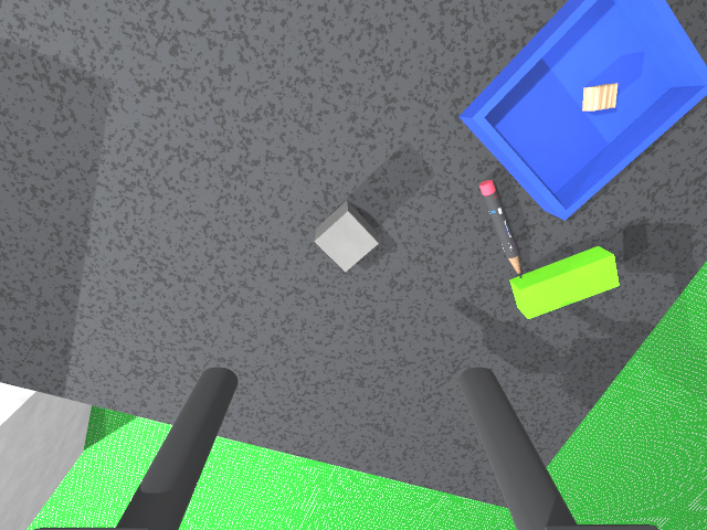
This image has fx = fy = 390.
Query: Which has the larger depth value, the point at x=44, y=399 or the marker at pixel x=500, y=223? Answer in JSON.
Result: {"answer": "point at x=44, y=399"}
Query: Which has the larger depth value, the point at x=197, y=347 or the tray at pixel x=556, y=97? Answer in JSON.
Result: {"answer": "point at x=197, y=347"}
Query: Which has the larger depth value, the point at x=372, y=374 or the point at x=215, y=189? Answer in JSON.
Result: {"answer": "point at x=372, y=374"}
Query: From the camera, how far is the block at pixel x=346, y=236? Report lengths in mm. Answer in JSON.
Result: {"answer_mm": 390}
